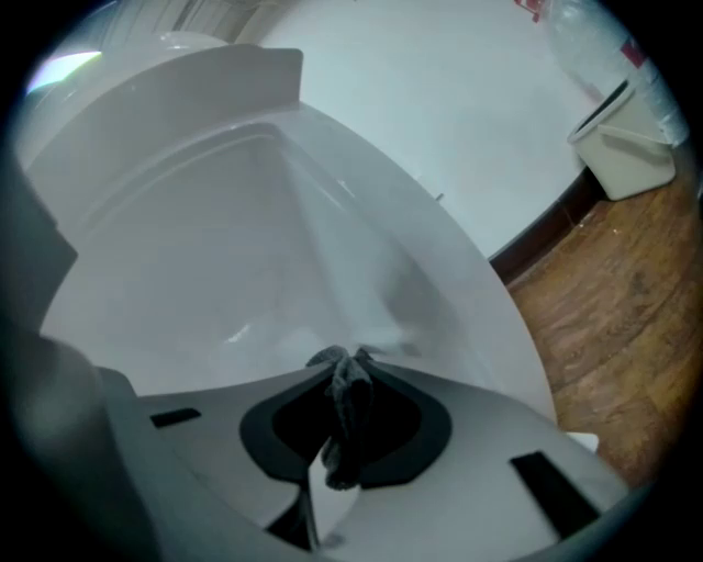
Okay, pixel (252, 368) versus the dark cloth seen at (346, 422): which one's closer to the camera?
Going with the dark cloth seen at (346, 422).
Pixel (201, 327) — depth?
The depth is 6.0 inches.
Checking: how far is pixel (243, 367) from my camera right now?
Depth: 6.1 inches.
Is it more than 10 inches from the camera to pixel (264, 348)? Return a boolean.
False
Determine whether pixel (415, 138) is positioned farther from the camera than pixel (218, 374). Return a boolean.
True
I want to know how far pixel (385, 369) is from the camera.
Close to 3.5 inches.
